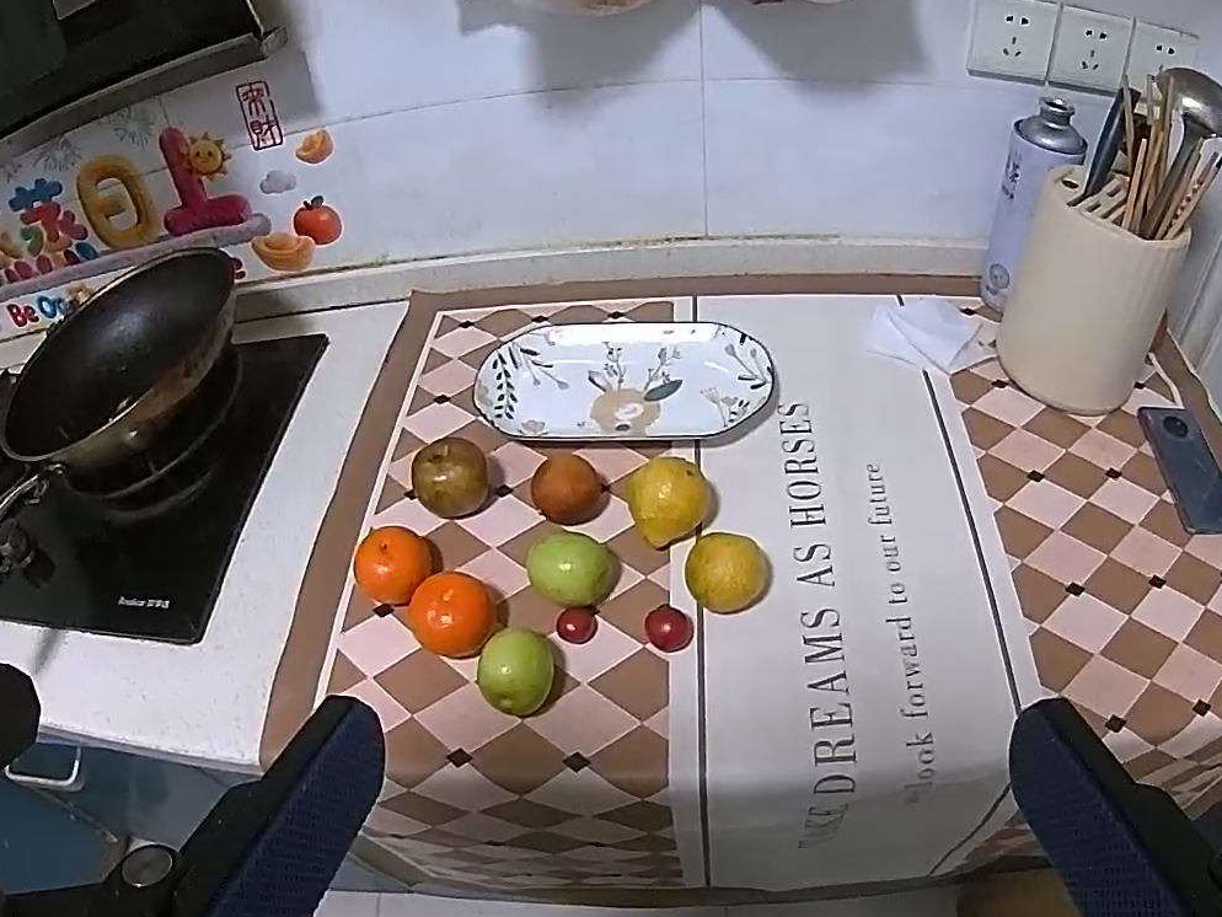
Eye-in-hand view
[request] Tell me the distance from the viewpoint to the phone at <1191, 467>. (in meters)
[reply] approximately 0.625 meters
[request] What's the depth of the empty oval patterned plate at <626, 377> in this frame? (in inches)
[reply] approximately 28.3 inches
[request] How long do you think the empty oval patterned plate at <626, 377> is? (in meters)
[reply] approximately 0.285 meters
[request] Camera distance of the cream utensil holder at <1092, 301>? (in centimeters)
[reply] approximately 59.3 centimeters
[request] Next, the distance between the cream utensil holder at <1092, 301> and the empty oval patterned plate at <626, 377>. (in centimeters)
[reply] approximately 43.9 centimeters
